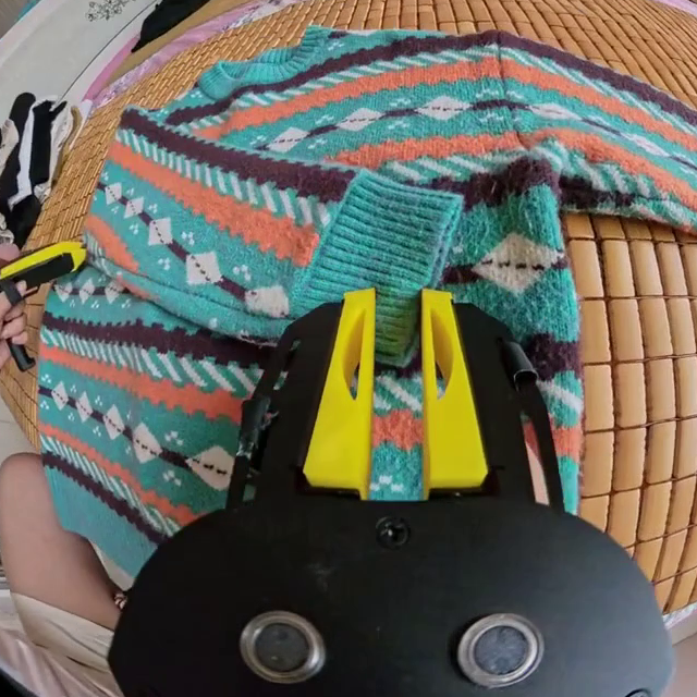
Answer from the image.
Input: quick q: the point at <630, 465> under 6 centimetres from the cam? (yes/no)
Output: No
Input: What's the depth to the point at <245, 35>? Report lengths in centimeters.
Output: 39 centimetres
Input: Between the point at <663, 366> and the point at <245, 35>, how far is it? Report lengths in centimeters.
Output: 83 centimetres
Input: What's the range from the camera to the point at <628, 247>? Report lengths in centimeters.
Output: 16 centimetres
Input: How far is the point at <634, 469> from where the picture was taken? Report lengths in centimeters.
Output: 14 centimetres
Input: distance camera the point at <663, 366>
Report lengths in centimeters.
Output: 14 centimetres
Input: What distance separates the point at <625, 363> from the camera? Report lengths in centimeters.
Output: 15 centimetres
